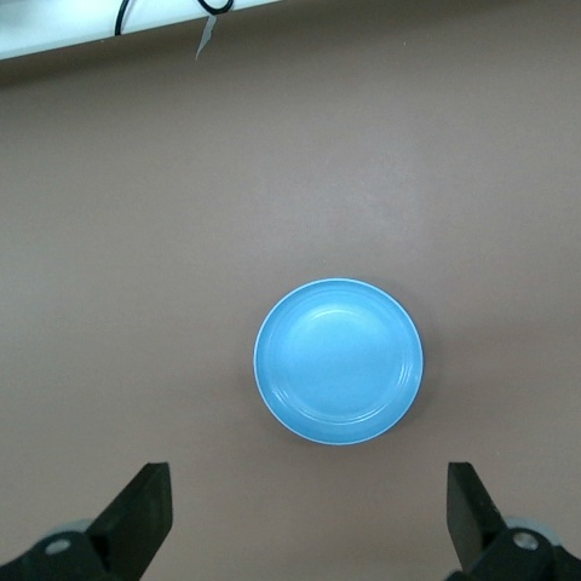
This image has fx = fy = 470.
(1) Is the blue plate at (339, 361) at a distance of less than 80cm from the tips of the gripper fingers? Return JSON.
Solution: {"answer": true}
